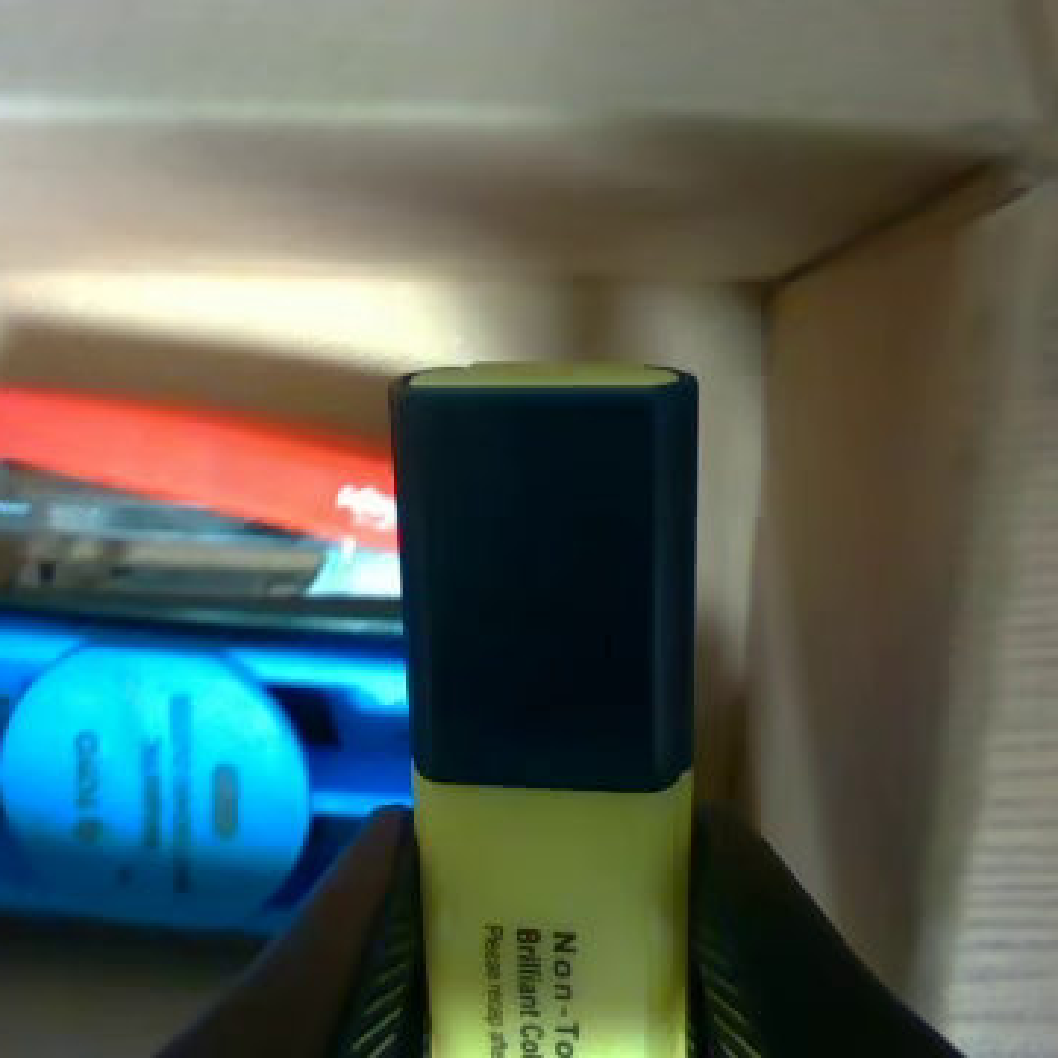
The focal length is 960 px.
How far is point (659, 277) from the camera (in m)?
0.164
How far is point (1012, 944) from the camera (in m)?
0.187
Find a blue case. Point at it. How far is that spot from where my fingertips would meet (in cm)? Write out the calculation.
Where the fingertips would meet: at (562, 874), depth ≈ 9.5 cm
Blue case: at (119, 774), depth ≈ 16.0 cm
Ahead = object depth - fingertip depth = 16.0 - 9.5 = 6.5 cm
Right of the fingertips ≈ -7.5 cm
Down from the fingertips ≈ 0.7 cm
Distance = sqrt(ahead^2 + right^2 + down^2) = sqrt(6.5^2 + (-7.5)^2 + 0.7^2) = 9.9 cm
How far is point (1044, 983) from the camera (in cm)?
18.8
